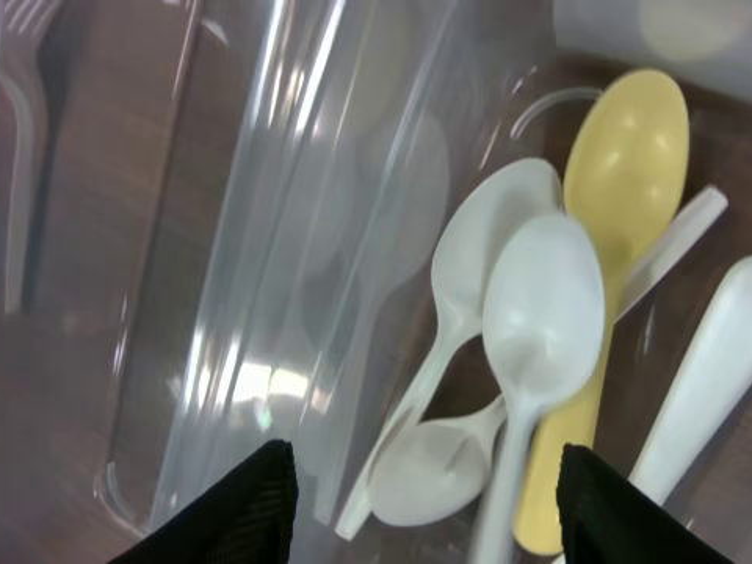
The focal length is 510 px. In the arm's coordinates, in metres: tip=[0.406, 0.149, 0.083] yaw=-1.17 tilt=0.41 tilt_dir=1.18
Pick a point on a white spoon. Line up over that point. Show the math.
White spoon: at (516, 195)
Going straight down, the gripper lands at: (486, 370)
Offset right in the picture ≈ 0.003 m
Offset up in the picture ≈ 0.052 m
Picture right, in the arm's axes = (cos(yaw), sin(yaw)) = (cos(-1.17), sin(-1.17)) = (0.390, -0.921)
Picture up, in the arm's axes = (-sin(yaw), cos(yaw)) = (0.921, 0.390)
Move = offset right × picture right + offset up × picture up = 0.003 × (0.390, -0.921) + 0.052 × (0.921, 0.390) = (0.049, 0.018) m
Target = tip + move = (0.406, 0.149) + (0.049, 0.018) = (0.455, 0.167) m
Distance to move = √(0.049² + 0.018²) = 0.052 m
Lined up before moving (within 0.02 m)? 0.052 ≥ 0.02, so no
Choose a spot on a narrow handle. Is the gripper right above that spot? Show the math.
Narrow handle: at (509, 483)
Going straight down, the gripper lands at: (486, 370)
Offset right in the picture ≈ 0.007 m
Offset up in the picture ≈ -0.039 m
Picture right, in the arm's axes = (cos(yaw), sin(yaw)) = (cos(-1.17), sin(-1.17)) = (0.390, -0.921)
Picture up, in the arm's axes = (-sin(yaw), cos(yaw)) = (0.921, 0.390)
Move = offset right × picture right + offset up × picture up = 0.007 × (0.390, -0.921) + (-0.039) × (0.921, 0.390) = (-0.033, -0.022) m
Target = tip + move = (0.406, 0.149) + (-0.033, -0.022) = (0.373, 0.127) m
Distance to move = √((-0.033)² + (-0.022)²) = 0.040 m
Lined up (within 0.02 m)? 0.040 ≥ 0.02, so no
